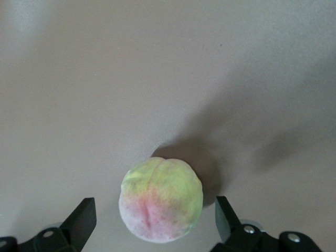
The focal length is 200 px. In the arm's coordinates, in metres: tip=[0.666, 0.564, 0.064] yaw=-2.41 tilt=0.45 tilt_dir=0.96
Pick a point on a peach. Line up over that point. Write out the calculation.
Peach: pixel (161, 199)
Going straight down, the gripper lands at: (155, 200)
Offset right in the picture ~ 0.005 m
Offset up in the picture ~ 0.001 m
Picture right, in the arm's axes = (cos(yaw), sin(yaw)) = (cos(-2.41), sin(-2.41)) = (-0.744, -0.668)
Picture up, in the arm's axes = (-sin(yaw), cos(yaw)) = (0.668, -0.744)
Move = offset right * picture right + offset up * picture up = 0.005 * (-0.744, -0.668) + 0.001 * (0.668, -0.744) = (-0.003, -0.004) m
Target = tip + move = (0.666, 0.564) + (-0.003, -0.004) = (0.663, 0.560) m
Distance to move = sqrt((-0.003)**2 + (-0.004)**2) = 0.005 m
Lined up before moving (within 0.02 m)? 0.005 < 0.02, so yes
